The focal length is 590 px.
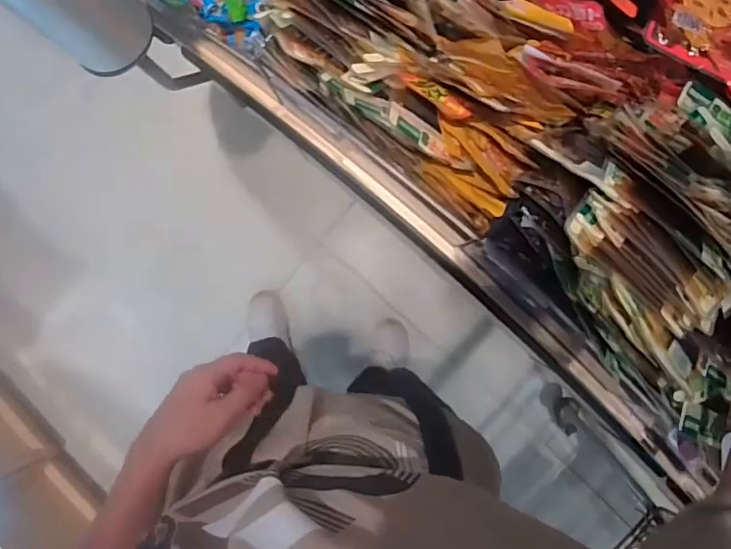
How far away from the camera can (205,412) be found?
1.657 ft

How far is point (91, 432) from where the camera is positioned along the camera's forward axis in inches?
62.18

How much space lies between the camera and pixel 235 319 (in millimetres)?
1532

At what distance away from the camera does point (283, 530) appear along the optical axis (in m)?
0.324

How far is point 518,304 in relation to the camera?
0.792 meters

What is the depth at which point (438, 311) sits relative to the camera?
1559 mm

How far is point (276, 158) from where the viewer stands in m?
1.530

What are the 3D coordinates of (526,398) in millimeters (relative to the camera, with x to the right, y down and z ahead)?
(454, 335, 1561)

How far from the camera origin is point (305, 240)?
1577 millimetres

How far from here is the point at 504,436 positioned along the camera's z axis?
1608mm
